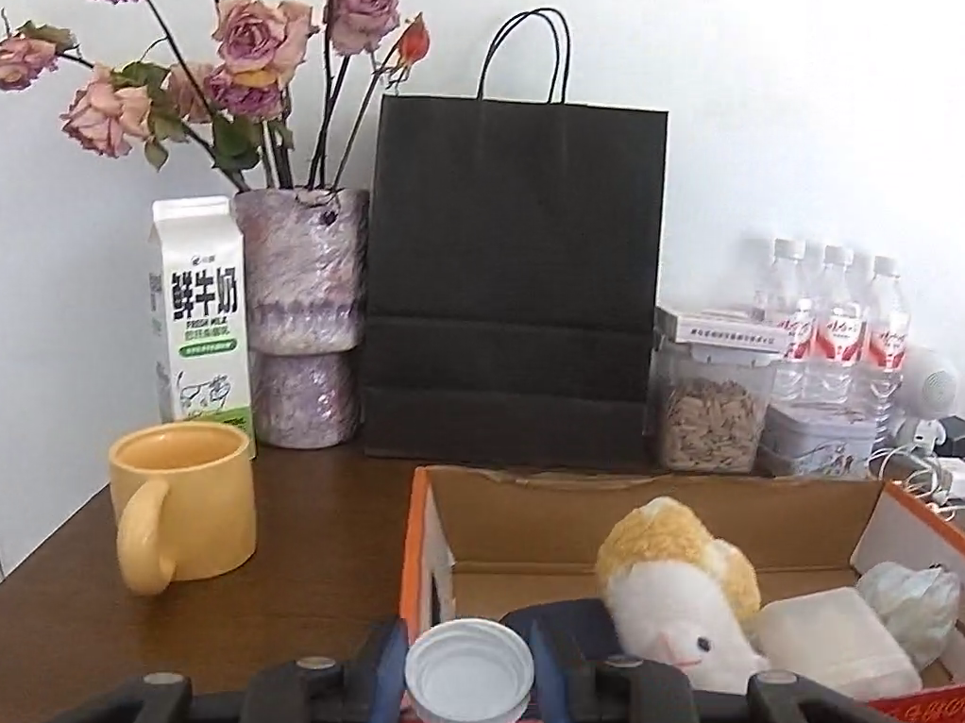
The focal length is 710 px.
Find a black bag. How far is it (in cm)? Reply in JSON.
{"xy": [519, 283], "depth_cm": 59.9}
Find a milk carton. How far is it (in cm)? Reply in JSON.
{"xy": [200, 321], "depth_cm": 55.3}
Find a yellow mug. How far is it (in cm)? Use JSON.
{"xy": [184, 505], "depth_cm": 39.7}
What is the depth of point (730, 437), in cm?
63.1
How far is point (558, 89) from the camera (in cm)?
62.4
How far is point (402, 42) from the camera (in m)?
0.43
